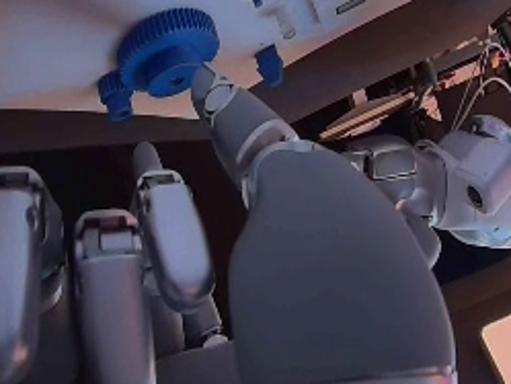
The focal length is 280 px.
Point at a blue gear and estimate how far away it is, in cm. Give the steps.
Location: (163, 56)
Edge pixels: (119, 69), (217, 37)
Size in pixels = √((217 − 119)² + (69 − 37)²) = 103 px
Actual size ≈ 5.6 cm
Depth = focal length × actual size / size in pixels = 280 × 5.6 / 103 = 15.2 cm
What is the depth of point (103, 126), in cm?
25.0
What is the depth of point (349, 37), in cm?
25.5
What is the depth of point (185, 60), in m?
0.144
